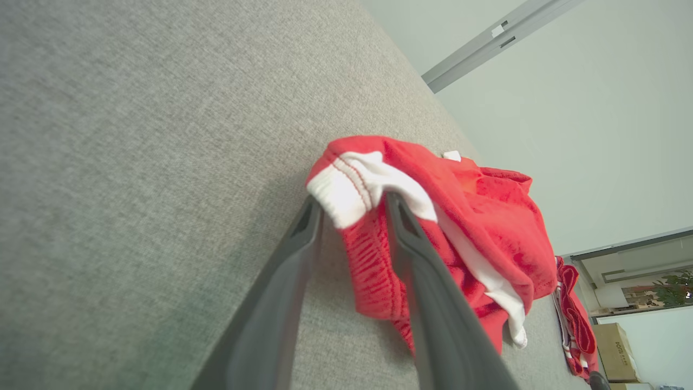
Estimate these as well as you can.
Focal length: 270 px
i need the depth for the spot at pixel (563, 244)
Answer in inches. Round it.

~41 inches

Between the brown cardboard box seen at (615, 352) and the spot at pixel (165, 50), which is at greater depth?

The brown cardboard box seen at (615, 352)

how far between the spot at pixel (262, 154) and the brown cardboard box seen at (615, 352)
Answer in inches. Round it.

~159 inches

